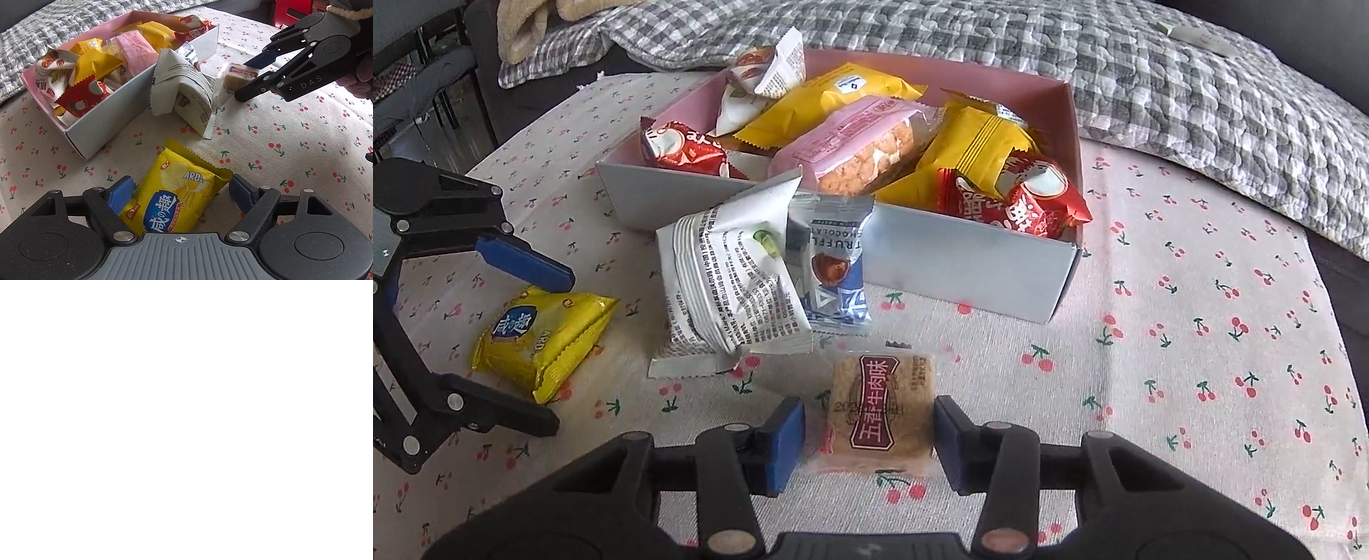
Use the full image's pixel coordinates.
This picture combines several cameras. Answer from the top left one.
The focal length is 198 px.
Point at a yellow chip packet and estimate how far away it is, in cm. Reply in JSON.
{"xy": [176, 197], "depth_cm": 13.1}
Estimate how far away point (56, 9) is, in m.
0.439
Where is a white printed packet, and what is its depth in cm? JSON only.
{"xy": [183, 86], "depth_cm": 16.5}
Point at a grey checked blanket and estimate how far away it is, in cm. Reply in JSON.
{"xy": [102, 9], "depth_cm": 33.7}
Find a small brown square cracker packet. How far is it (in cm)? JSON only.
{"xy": [237, 75], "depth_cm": 21.9}
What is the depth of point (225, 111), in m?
0.212
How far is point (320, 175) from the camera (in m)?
0.156
